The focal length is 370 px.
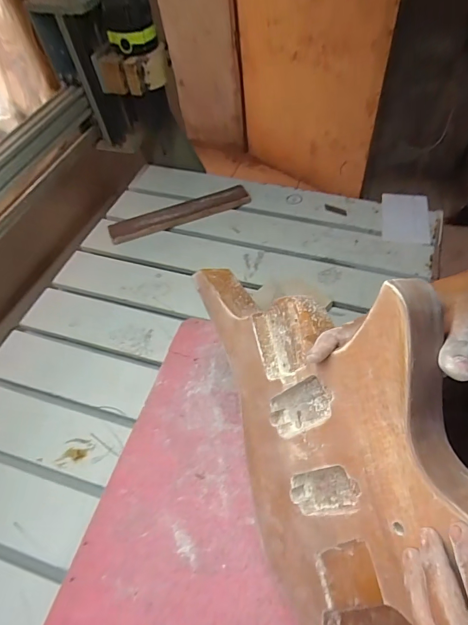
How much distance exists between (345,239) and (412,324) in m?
0.564

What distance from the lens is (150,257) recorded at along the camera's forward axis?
77.0 centimetres

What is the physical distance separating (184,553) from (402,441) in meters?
0.340

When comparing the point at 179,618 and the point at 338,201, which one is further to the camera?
the point at 338,201

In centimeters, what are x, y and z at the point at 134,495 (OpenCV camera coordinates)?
(-13.3, 24.8, 47.9)

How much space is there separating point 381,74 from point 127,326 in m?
1.660

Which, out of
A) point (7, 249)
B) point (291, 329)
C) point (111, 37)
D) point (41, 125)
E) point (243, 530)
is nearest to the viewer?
point (291, 329)

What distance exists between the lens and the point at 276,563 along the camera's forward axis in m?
0.366

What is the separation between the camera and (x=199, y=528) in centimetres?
44.5

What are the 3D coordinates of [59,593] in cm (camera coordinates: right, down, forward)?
(-20.9, 33.9, 41.9)

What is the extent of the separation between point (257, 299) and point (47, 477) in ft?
1.414

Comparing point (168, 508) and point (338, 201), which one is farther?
point (338, 201)

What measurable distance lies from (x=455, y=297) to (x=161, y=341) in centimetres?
48.0

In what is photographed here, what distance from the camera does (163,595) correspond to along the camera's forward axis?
1.318 feet

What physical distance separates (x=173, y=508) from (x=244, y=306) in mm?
280

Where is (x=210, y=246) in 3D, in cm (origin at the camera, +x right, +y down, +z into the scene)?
(-4.3, -12.7, 78.6)

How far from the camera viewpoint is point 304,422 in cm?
34.4

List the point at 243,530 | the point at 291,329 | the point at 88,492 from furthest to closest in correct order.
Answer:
the point at 88,492 → the point at 243,530 → the point at 291,329

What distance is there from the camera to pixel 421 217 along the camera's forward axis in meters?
0.770

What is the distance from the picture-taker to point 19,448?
55.1 centimetres

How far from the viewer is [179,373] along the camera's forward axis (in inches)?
23.19

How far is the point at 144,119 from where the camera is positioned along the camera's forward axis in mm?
786

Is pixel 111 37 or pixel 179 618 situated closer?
pixel 179 618
